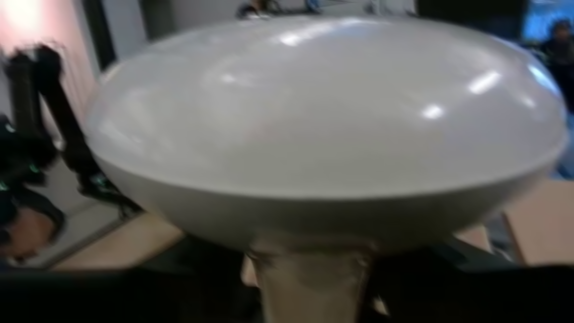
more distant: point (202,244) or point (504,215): Point (504,215)
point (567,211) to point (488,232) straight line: 0.220 m
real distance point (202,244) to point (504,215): 0.790 m
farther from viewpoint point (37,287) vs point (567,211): Point (567,211)
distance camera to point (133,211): 0.772 m
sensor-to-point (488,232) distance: 0.603 m
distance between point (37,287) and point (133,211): 0.838 m
